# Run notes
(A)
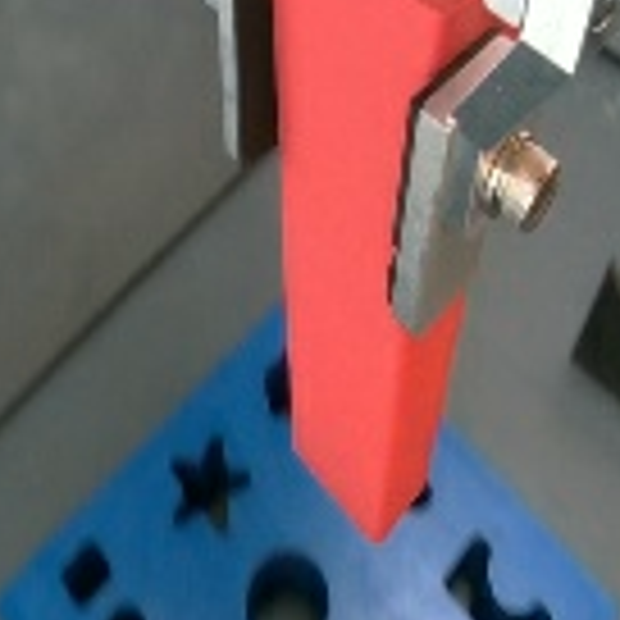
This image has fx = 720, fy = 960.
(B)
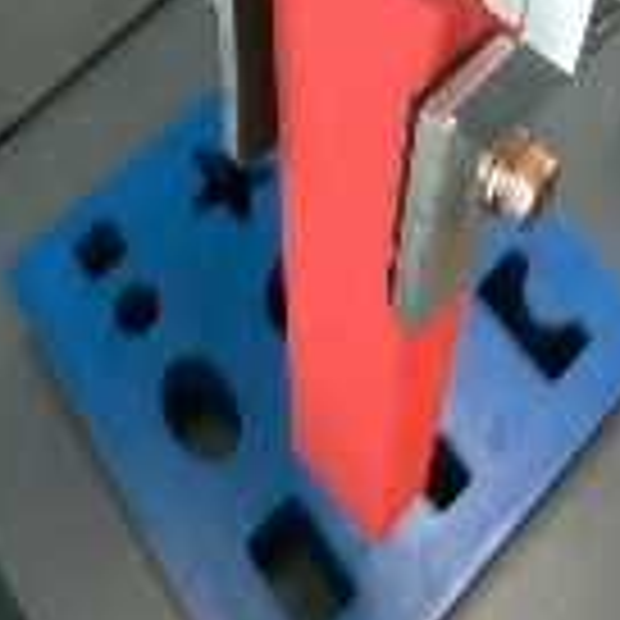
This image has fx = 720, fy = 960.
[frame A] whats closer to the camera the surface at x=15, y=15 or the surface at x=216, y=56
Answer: surface at x=15, y=15
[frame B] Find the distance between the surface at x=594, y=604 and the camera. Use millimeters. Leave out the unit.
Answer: 340
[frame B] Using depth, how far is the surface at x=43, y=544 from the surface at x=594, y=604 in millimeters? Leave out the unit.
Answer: 270
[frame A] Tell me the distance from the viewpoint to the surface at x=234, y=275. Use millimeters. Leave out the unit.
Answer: 513
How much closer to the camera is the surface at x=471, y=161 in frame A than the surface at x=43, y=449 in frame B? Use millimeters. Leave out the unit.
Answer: 253
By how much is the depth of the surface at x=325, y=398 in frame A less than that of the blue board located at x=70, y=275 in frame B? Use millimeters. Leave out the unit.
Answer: 144
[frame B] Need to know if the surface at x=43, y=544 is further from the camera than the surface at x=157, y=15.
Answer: No.
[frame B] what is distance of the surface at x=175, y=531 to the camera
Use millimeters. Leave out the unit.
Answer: 301
